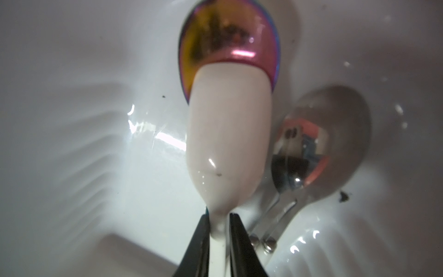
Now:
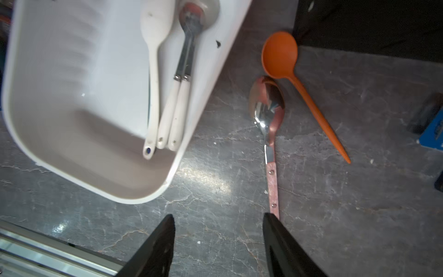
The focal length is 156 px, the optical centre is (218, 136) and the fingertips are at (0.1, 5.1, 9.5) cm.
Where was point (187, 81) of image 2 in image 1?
[270, 253]
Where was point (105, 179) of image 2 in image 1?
out of view
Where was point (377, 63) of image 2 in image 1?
out of view
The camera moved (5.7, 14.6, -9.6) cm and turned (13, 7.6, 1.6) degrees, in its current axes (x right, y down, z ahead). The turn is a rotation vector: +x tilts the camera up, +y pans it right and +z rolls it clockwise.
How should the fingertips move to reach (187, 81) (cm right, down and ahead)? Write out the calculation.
Same point in image 1: (270, 253)
Lens distortion: small
Without the rotation = (270, 253) rotated by (-13, -7.6, -1.6) degrees = (261, 312)
Disparity in y = 312 - 81 = 231 px
Pixels from centre = 312 - 136 = 176 px
Depth = (focal length * move down - pixels from centre * move ahead) / disparity = (156 * 14.6 - 176 * (-9.6)) / 231 = (2277.6 - (-1689.6)) / 231 = 3967.2 / 231 = 17.2 cm
Right of the camera ≈ -3.4 cm
Down from the camera ≈ -5.6 cm
Offset = (right, down, depth) - fingertips = (-3.4, -5.6, 17.2) - (0.1, 5.1, 9.5) = (-3.5, -10.7, 7.7) cm
Is that point where the fingertips would close? no
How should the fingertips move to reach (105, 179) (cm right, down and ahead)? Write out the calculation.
Same point in image 1: out of view, so can't triangulate
Depth ≈ 16.5 cm
Right of the camera ≈ -12.1 cm
Down from the camera ≈ 4.3 cm
Offset = (right, down, depth) - fingertips = (-12.1, 4.3, 16.5) - (0.1, 5.1, 9.5) = (-12.2, -0.8, 7.0) cm
Is that point where the fingertips would close? no
